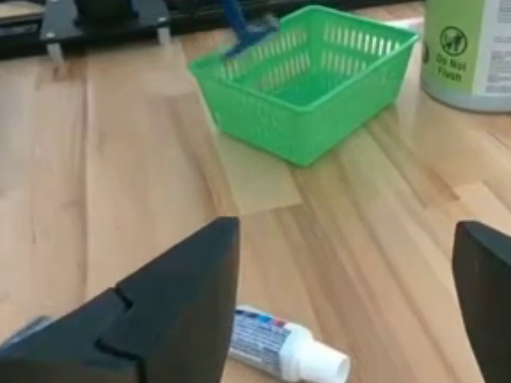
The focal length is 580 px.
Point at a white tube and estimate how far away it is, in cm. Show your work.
Pixel: (293, 350)
Opposite edges: (279, 378), (299, 323)
Size in pixels = sqrt((299 - 279)**2 + (378 - 323)**2) = 59 px
Actual size ~ 2.5 cm
Distance from the camera = focal length * actual size / size in pixels = 580 * 2.5 / 59 = 24.6 cm
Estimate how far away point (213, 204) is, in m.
0.371
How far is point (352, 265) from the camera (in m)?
0.323
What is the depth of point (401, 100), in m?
0.478
